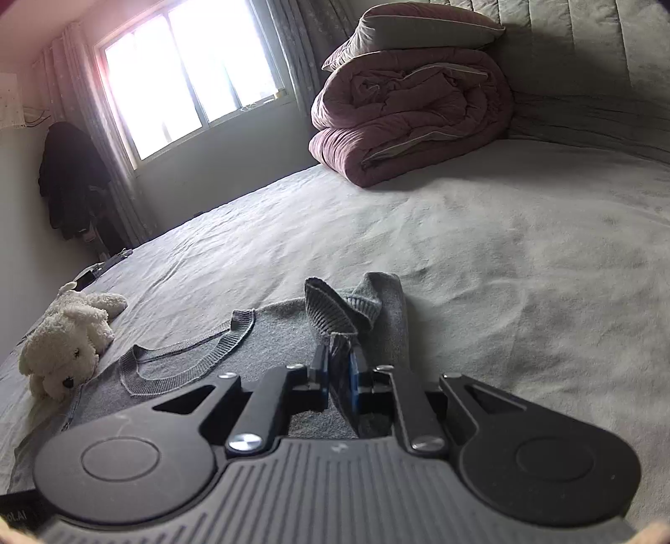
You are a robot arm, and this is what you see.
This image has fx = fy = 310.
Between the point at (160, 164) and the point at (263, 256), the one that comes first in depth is the point at (263, 256).
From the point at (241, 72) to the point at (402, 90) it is 2.0 m.
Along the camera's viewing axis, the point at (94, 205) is 1.8 m out.
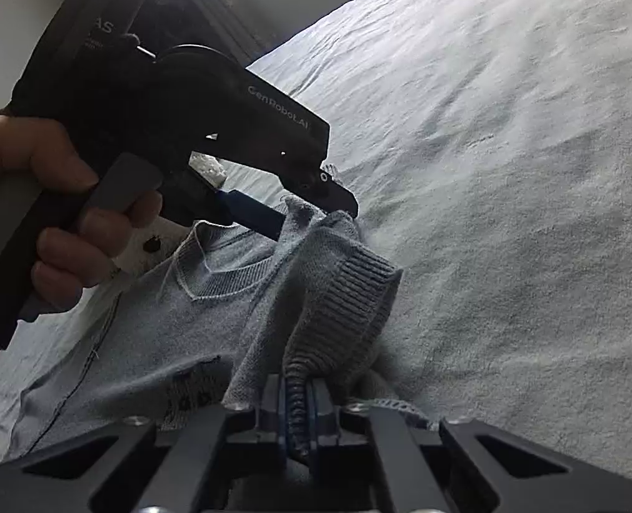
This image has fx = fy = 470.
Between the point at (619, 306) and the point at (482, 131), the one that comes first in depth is the point at (619, 306).
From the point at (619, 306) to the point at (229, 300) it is 0.2 m.
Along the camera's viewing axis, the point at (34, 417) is 0.4 m out.
